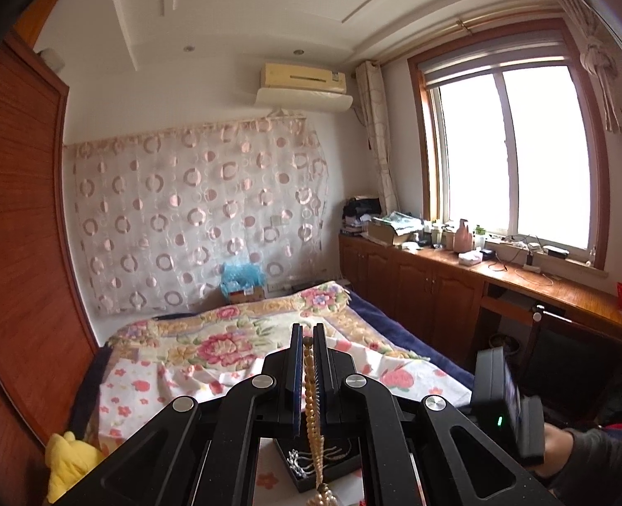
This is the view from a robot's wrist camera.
Find the depth of the surface at column 299, row 260.
1: 1.1 m
2: 0.5 m
3: 2.3 m
4: 0.3 m
Answer: 3
camera to the surface at column 228, row 206 distance pls
1: 4.3 m
2: 2.0 m
Answer: 2
Kindly provide the distance between the surface at column 271, row 179 and the surface at column 452, row 349.
1: 3.4 m
2: 1.9 m
Answer: 2
Checking: how far is the surface at column 228, row 206 from the surface at column 250, row 211? A rough figure will do.
Answer: 0.2 m.
